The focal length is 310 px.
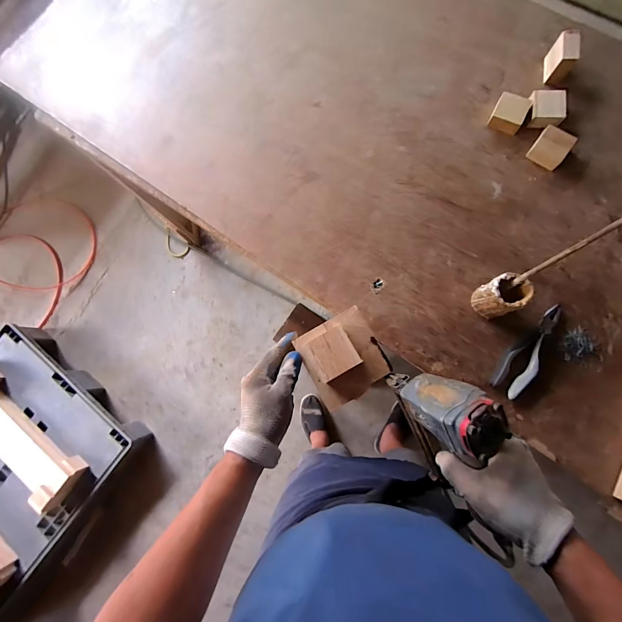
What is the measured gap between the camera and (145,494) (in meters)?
1.223

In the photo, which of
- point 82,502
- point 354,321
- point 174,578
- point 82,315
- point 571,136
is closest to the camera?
point 174,578

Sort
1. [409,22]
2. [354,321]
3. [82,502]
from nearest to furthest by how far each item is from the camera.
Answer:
[354,321] < [409,22] < [82,502]

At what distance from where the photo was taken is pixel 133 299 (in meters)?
1.452

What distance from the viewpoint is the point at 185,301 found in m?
1.413

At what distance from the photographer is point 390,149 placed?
2.169ft

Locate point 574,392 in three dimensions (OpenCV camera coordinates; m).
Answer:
(0.475, 0.146, 0.547)

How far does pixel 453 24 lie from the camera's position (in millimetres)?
660

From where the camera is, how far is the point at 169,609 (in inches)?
11.77

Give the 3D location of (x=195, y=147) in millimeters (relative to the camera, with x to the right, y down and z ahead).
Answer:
(-268, -384, 732)

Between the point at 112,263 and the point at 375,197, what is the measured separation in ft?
4.508

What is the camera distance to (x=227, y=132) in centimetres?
73.3

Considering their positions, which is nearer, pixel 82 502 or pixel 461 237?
pixel 461 237

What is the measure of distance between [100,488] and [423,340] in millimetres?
1319

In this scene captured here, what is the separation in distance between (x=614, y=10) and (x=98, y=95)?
1.966 metres

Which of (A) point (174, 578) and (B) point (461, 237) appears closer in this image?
(A) point (174, 578)

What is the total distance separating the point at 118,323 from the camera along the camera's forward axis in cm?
144.6

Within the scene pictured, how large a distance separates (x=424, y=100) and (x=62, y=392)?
1.589 meters

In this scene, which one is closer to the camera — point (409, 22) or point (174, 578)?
point (174, 578)

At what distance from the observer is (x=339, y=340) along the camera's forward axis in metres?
0.419

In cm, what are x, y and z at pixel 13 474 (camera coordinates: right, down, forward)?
(-114.5, 63.1, 122.6)

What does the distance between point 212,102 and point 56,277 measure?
128.9 cm

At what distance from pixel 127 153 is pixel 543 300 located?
3.120 ft
